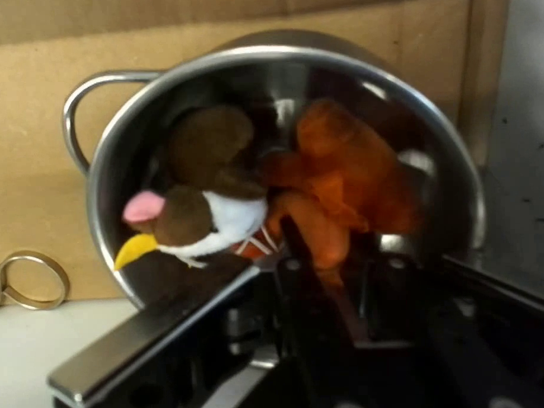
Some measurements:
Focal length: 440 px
> Tell me how far into the scene the brown plush toy located at (x=186, y=216) sits, measured from the camera. Answer in centimetres. Round it. Just the number.
14
> How far would I have to move to get from the brown plush toy located at (x=186, y=216) to the spot at (x=494, y=193) in a straight line, in centimetres? Round it. Just the number.
11
> Given the spot at (x=24, y=311) and the spot at (x=231, y=271), return the one farther from the camera.
spot at (x=24, y=311)
> how far the spot at (x=298, y=244) from the spot at (x=24, y=311)
Answer in centimetres. Round it. Just the number.
16
> Next: the spot at (x=494, y=193) or the spot at (x=298, y=244), which is closer to the camera?
spot at (x=298, y=244)
